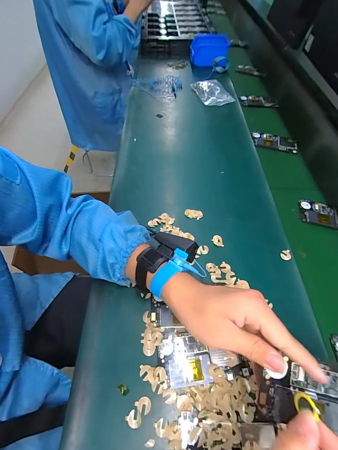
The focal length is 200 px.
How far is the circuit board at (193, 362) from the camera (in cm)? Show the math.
Opposite edges: (158, 359), (239, 359)
True span ≈ 11.4 cm
Span in pixels = 239 − 158 = 81 px
Depth = focal length × true span / span in pixels = 200 × 11.4 / 81 = 28.1 cm
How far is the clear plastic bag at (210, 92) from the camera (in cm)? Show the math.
Opposite edges: (190, 85), (234, 101)
True span ≈ 15.7 cm
Span in pixels = √((234 − 190)² + (101 − 85)²) = 47 px
Depth = focal length × true span / span in pixels = 200 × 15.7 / 47 = 66.8 cm
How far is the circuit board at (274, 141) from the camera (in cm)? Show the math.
Opposite edges: (252, 138), (297, 146)
True span ≈ 13.0 cm
Span in pixels = √((297 − 252)² + (146 − 138)²) = 46 px
Depth = focal length × true span / span in pixels = 200 × 13.0 / 46 = 56.5 cm
